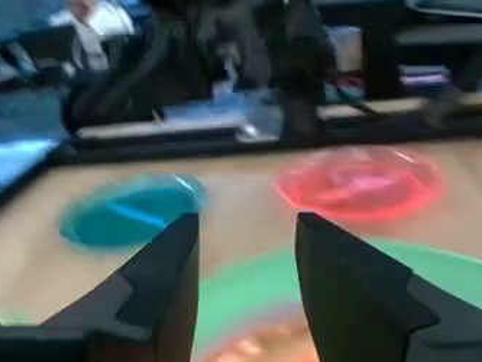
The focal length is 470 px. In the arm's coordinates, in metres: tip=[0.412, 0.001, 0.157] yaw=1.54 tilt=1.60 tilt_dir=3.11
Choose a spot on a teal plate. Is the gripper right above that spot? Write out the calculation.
Teal plate: pixel (126, 216)
Going straight down, the gripper lands: below the picture
Offset right in the picture ≈ -0.115 m
Offset up in the picture ≈ 0.353 m
Picture right, in the arm's axes = (cos(yaw), sin(yaw)) = (cos(1.54), sin(1.54)) = (0.031, 1.000)
Picture up, in the arm's axes = (-sin(yaw), cos(yaw)) = (-1.000, 0.031)
Move = offset right · picture right + offset up · picture up = -0.115 · (0.031, 1.000) + 0.353 · (-1.000, 0.031) = (-0.357, -0.104) m
Goal = tip + move = (0.412, 0.001) + (-0.357, -0.104) = (0.055, -0.103) m
Distance to move = √((-0.357)² + (-0.104)²) = 0.372 m
Lined up (within 0.02 m)? 0.372 ≥ 0.02, so no
